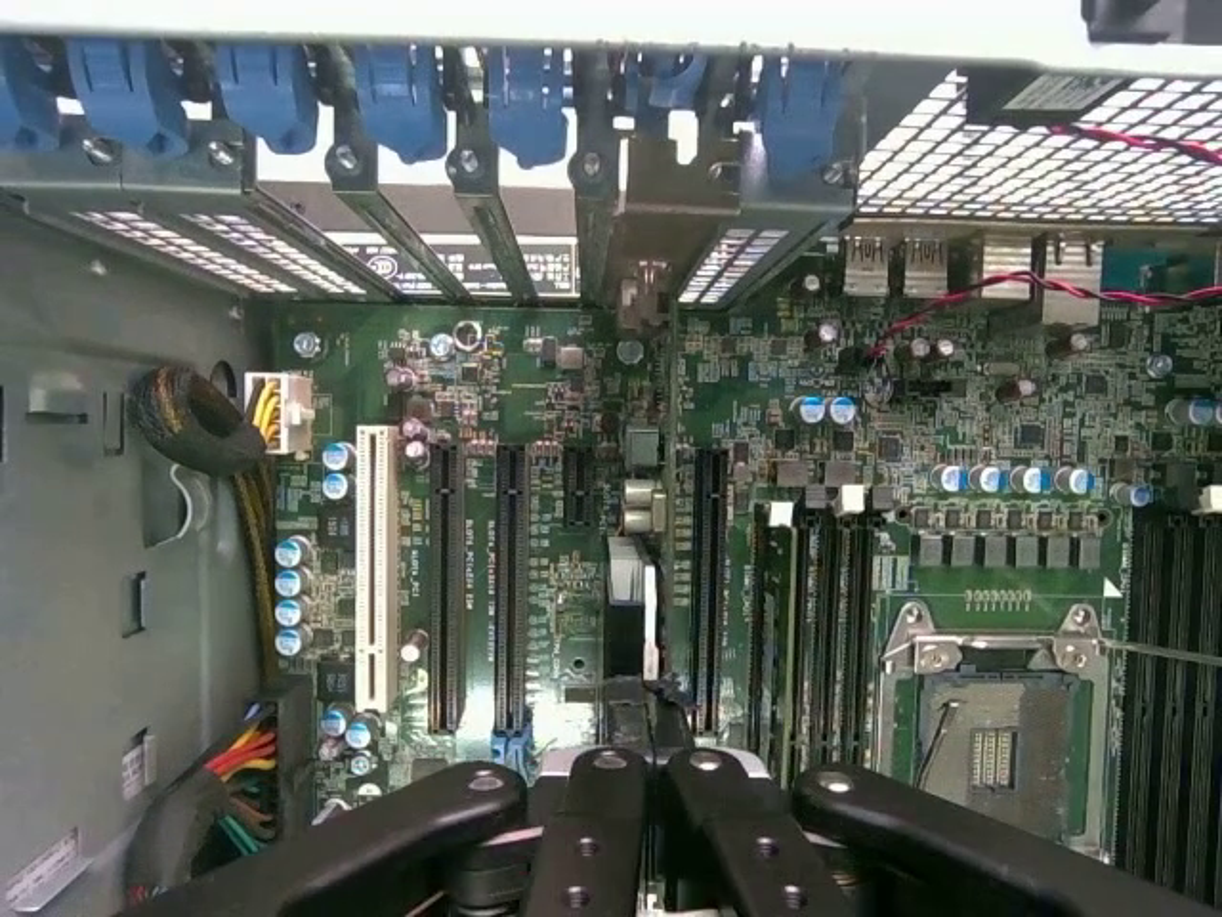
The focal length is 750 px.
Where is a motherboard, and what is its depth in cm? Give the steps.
Pixel: (860, 543)
Edge pixels: (277, 524), (1129, 581)
Apparent span = sqrt((1129 - 277)**2 + (581 - 524)**2) = 854 px
Physical span ~ 27.4 cm
Depth = focal length * physical span / apparent span = 750 * 27.4 / 854 = 24.1 cm
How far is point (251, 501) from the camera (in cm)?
22.4
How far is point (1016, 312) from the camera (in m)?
0.220
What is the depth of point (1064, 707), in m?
0.242
